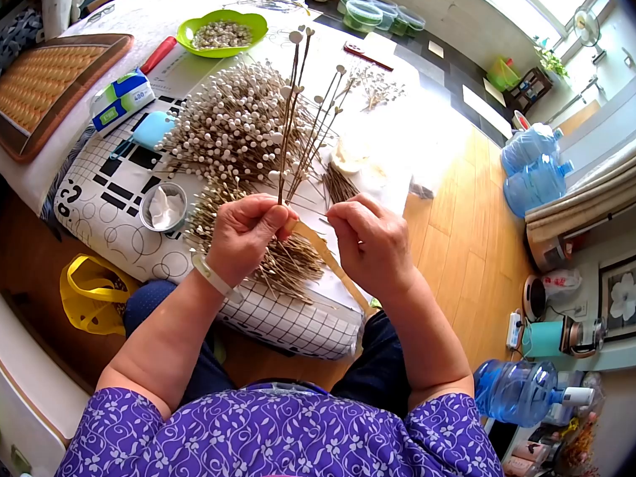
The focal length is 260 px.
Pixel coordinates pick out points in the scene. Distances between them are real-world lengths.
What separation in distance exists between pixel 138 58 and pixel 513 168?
1860 mm

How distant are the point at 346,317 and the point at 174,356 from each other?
27.2 cm

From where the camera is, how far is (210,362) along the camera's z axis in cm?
33.8

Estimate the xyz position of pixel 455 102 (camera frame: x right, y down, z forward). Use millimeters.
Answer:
(957, -914, 1395)

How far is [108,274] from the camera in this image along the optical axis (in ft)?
1.84

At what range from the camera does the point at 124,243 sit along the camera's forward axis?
1.136 feet

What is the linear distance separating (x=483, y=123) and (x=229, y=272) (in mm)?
1942

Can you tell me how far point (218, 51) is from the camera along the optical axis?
477 millimetres

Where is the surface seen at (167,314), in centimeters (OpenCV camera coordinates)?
(-16.4, 8.5, 24.0)

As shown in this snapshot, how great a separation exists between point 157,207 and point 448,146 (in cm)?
129.5

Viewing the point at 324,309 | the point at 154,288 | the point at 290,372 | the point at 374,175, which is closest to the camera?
the point at 154,288

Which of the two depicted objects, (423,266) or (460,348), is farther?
(423,266)

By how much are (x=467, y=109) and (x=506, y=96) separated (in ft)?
4.11

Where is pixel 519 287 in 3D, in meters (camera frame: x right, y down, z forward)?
(1.147, 0.276, 1.101)

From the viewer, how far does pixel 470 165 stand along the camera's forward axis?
1.19 m

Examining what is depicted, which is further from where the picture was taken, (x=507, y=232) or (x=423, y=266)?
(x=507, y=232)

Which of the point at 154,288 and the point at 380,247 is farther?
the point at 154,288

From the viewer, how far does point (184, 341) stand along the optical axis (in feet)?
0.82

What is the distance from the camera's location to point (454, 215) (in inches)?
41.74

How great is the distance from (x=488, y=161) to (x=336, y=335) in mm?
1483

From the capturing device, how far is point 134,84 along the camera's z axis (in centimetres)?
34.7

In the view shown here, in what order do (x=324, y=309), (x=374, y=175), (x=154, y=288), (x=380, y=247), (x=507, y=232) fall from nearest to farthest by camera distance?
(x=380, y=247) < (x=154, y=288) < (x=324, y=309) < (x=374, y=175) < (x=507, y=232)

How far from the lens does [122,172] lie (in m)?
0.37
